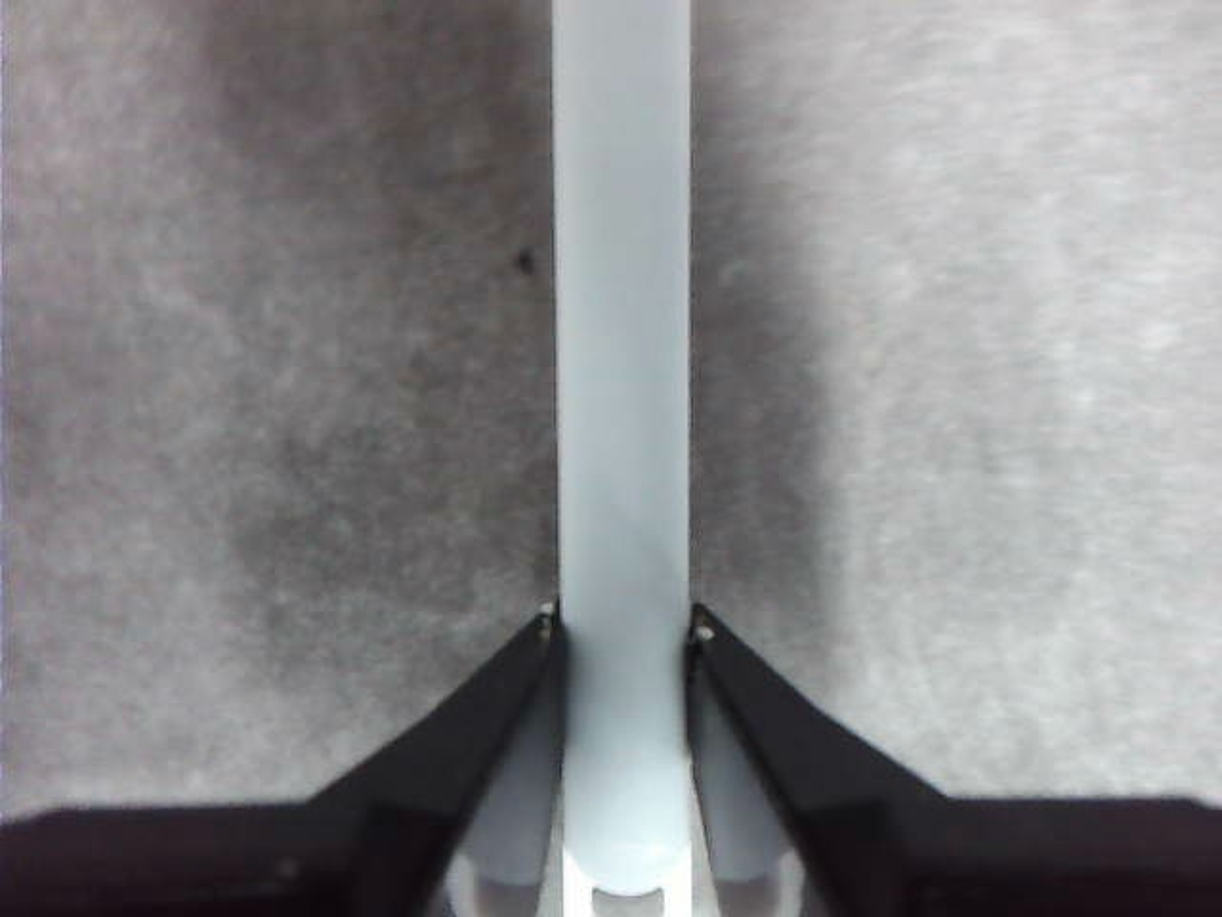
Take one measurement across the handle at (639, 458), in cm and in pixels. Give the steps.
Real size ≈ 1.7 cm
Endpoints: (559, 458), (689, 458)
Apparent size = 689 - 559 = 130 px
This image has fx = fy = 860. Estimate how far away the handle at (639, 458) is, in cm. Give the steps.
Depth = focal length · real size / apparent size = 860 · 1.7 / 130 = 11.2 cm
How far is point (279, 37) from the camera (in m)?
0.14
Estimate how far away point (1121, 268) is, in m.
0.16
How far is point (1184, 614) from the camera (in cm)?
15.9
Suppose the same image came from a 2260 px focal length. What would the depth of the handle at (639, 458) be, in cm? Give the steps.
Depth = focal length · real size / apparent size = 2260 · 1.7 / 130 = 29.6 cm
